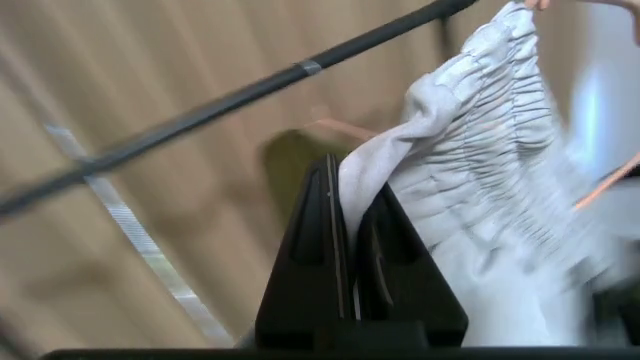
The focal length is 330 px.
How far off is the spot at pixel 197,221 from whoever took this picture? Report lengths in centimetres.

I'd estimate 61 centimetres.

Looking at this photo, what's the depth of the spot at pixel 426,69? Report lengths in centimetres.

It's 70 centimetres away.

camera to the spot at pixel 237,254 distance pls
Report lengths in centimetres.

Approximately 66 centimetres.

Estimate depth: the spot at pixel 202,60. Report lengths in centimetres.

52 centimetres, roughly.

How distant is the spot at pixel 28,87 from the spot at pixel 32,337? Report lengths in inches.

They're about 17 inches apart.

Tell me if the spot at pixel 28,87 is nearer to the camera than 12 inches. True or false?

false

